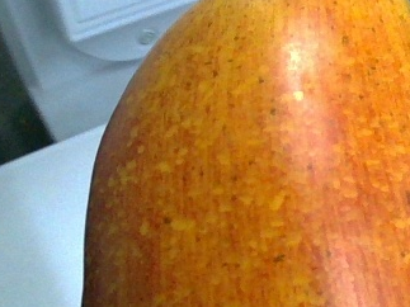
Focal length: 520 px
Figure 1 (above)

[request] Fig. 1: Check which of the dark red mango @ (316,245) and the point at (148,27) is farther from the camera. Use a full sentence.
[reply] Between the point at (148,27) and the dark red mango @ (316,245), the one that lies farther from the camera is the point at (148,27).
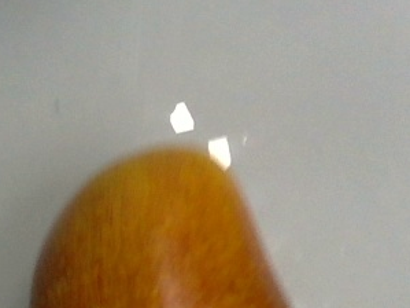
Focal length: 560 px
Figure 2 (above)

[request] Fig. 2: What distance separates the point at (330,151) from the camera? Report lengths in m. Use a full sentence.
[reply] The estimated depth of the point at (330,151) from the camera is 0.198 meters.
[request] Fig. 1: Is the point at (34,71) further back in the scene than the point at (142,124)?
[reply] yes
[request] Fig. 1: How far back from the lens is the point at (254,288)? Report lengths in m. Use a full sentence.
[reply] The distance from the camera to the point at (254,288) is 0.054 meters.
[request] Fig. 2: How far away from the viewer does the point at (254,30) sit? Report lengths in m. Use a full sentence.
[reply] The distance from the camera to the point at (254,30) is 0.214 meters.
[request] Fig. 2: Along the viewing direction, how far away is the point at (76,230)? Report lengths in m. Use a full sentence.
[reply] The range from the camera to the point at (76,230) is 0.118 meters.
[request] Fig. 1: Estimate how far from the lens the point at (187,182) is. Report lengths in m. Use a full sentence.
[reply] The z-distance from the camera to the point at (187,182) is 0.061 meters.
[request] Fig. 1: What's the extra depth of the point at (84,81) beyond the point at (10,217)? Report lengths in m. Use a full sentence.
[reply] How much farther the point at (84,81) is than the point at (10,217) from the camera: 0.079 meters.
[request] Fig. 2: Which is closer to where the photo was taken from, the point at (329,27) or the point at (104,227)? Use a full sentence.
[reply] Of the point at (329,27) and the point at (104,227), nearest the camera position is the point at (104,227).
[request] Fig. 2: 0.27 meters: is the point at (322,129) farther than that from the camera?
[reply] no
